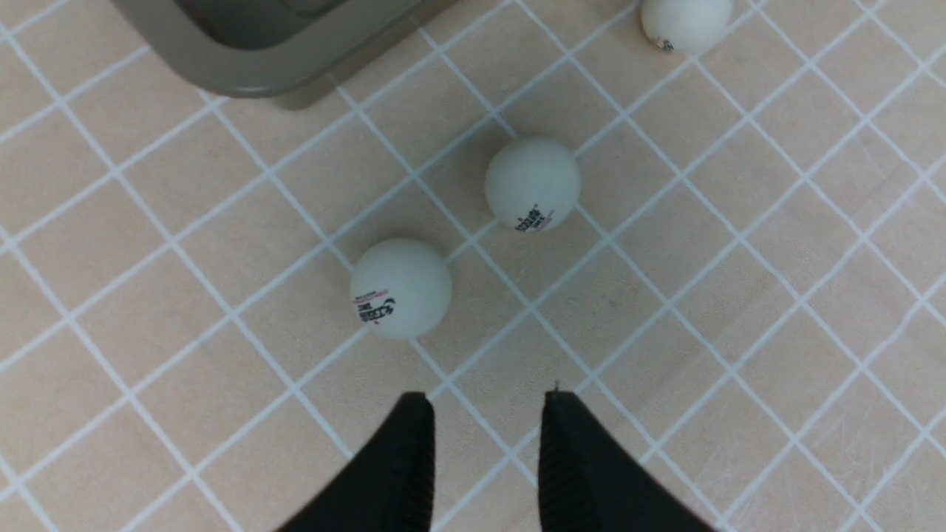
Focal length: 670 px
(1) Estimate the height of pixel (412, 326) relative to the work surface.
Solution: roughly 29 mm
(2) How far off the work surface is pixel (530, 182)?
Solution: roughly 36 mm
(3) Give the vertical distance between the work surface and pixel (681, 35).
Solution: roughly 24 mm
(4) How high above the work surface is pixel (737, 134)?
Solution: roughly 0 mm
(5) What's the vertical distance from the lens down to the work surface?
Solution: roughly 276 mm
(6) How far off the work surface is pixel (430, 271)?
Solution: roughly 32 mm
